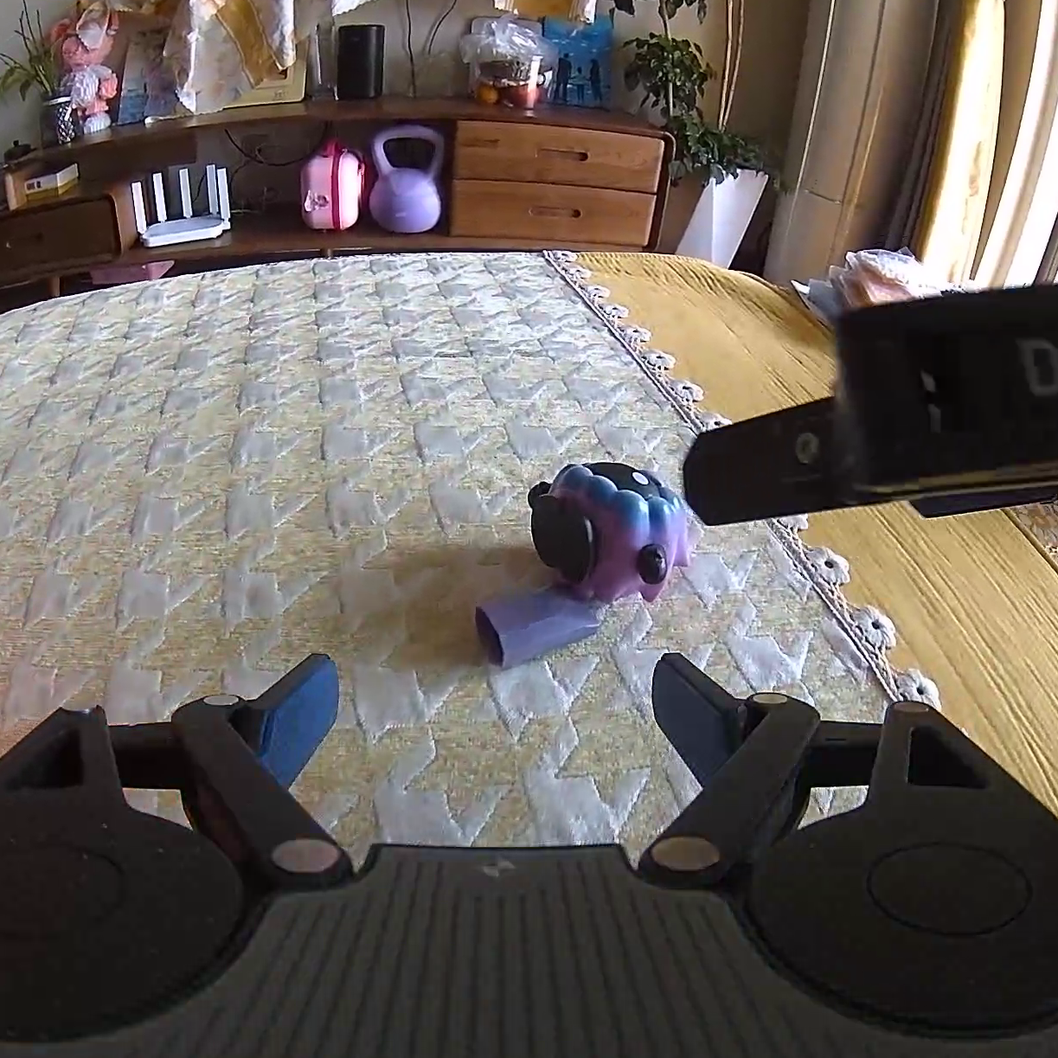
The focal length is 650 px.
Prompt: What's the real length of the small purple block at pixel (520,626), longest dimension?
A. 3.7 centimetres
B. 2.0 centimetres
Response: A

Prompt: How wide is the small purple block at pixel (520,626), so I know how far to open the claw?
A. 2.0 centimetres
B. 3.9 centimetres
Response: A

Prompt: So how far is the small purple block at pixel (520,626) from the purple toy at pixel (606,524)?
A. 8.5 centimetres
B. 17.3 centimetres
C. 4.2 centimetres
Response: C

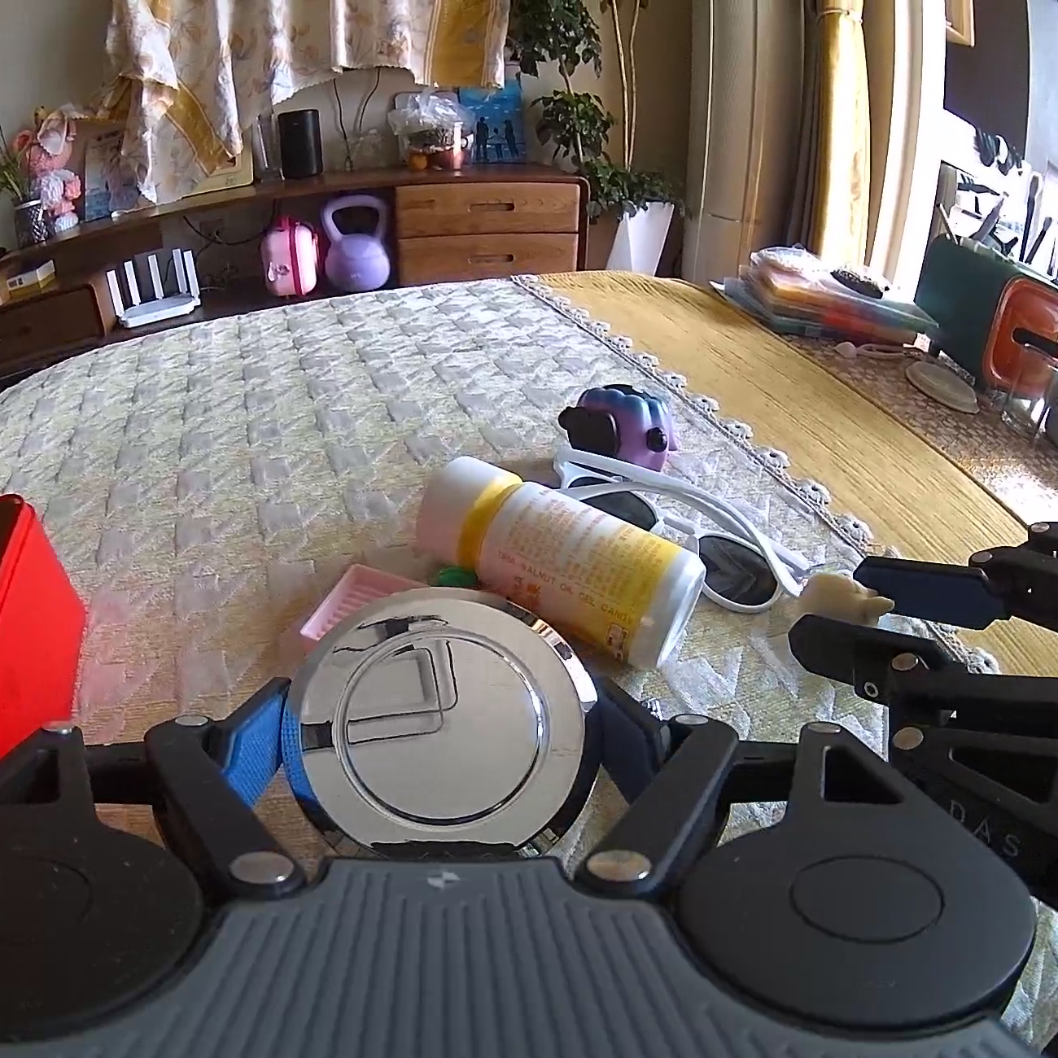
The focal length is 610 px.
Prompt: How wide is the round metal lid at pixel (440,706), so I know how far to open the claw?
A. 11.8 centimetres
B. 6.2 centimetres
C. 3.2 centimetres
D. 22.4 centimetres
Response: B

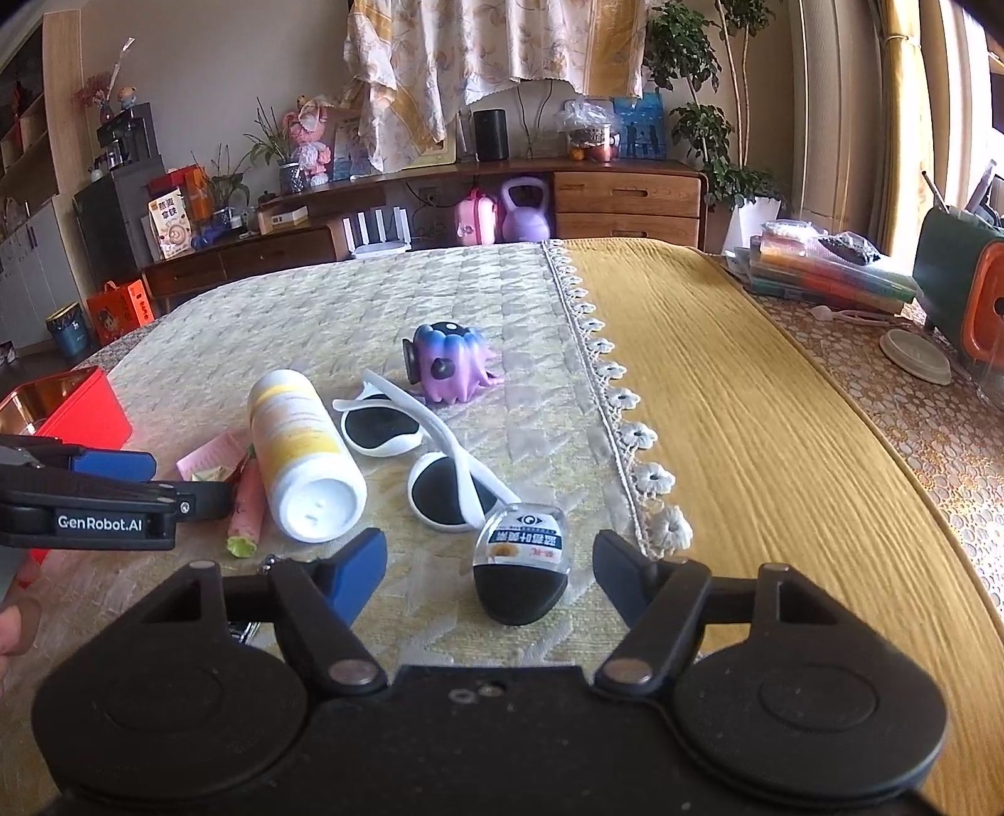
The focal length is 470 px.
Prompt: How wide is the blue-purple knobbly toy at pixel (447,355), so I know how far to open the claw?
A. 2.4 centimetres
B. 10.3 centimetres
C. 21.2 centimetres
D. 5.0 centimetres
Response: D

